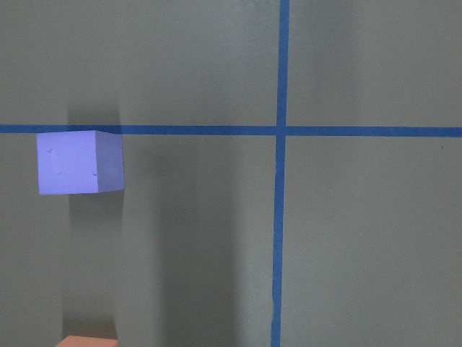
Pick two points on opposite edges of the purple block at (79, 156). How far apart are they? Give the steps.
Real size ≈ 5.8 cm
Edges: (79, 131), (81, 192)
Size in pixels = √((81 − 79)² + (192 − 131)²) = 61 px
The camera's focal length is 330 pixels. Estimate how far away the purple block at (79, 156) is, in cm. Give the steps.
Distance = focal length × real size / size in pixels = 330 × 5.8 / 61 = 31.4 cm
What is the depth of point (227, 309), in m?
0.367
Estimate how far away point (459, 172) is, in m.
0.340
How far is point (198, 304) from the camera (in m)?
0.371
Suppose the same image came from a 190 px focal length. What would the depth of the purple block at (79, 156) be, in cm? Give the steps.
Distance = focal length × real size / size in pixels = 190 × 5.8 / 61 = 18.1 cm
